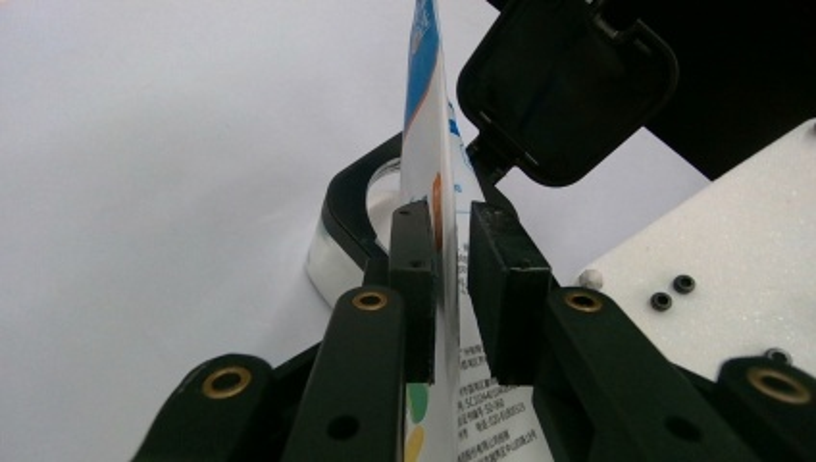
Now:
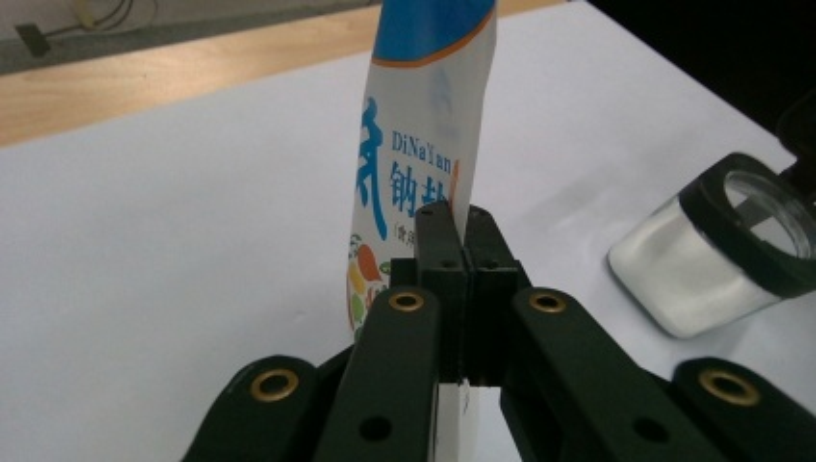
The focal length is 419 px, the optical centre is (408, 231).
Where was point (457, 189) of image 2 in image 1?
moved
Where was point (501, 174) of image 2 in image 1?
[183, 168]
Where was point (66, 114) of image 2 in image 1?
out of view
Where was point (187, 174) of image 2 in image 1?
out of view
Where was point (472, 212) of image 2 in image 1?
on the gripper
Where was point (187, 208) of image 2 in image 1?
out of view
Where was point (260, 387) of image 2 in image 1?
on the gripper
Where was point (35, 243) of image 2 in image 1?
out of view
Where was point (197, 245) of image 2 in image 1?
out of view
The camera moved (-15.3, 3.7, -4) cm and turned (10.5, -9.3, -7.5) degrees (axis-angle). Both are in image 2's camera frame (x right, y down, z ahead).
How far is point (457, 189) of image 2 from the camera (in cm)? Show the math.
In image 1: it moved, so can't triangulate
Depth: about 10.3 cm
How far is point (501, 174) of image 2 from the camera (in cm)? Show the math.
In image 1: (183, 168)
Lens distortion: small
Without the rotation = (183, 168) rotated by (-10.5, 9.3, 7.5) degrees = (271, 225)
Disparity in x = 271 - 501 = -230 px
Pixels from centre = 271 - 408 = -137 px
Depth = (focal length * move right - pixels from centre * move ahead) / disparity = (419 * (-15.3) - (-137) * (-4)) / (-230) = (-6410.7 - 548) / (-230) = -6958.7 / (-230) = 30.3 cm
